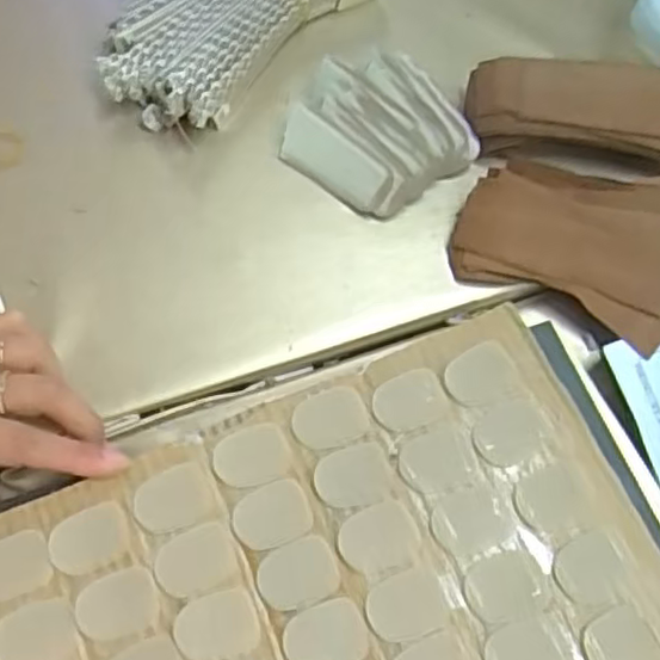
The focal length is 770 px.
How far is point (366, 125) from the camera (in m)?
0.422
